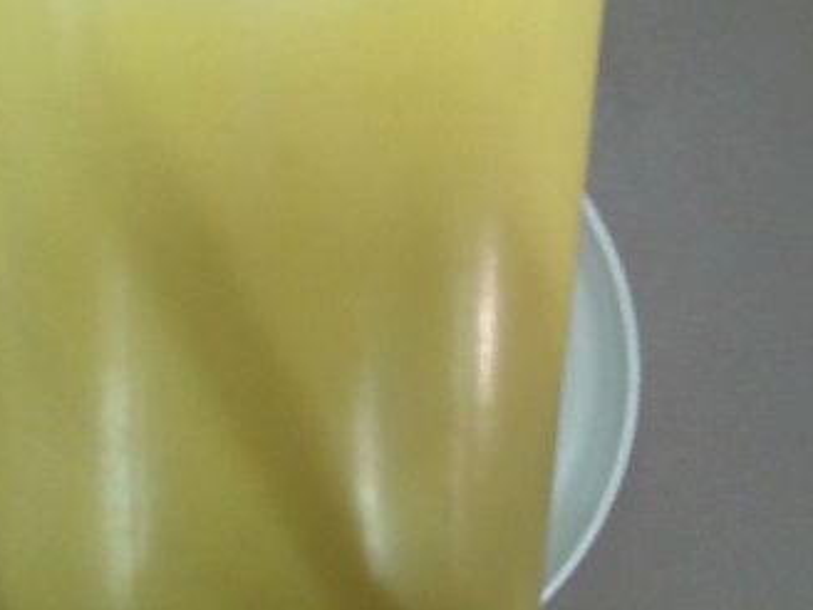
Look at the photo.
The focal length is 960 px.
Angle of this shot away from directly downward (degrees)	9
